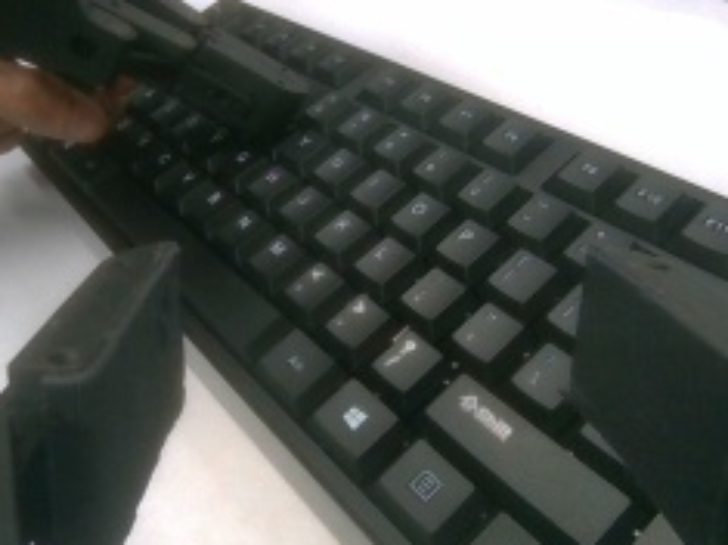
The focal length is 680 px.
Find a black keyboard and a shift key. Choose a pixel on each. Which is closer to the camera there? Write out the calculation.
Black keyboard: at (385, 236), depth ≈ 20.4 cm
Shift key: at (559, 493), depth ≈ 13.9 cm
Comparison: 13.9 < 20.4
Closer to the camera: shift key
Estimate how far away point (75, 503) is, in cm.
6.9
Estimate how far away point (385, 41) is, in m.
0.312
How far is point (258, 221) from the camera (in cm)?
21.9
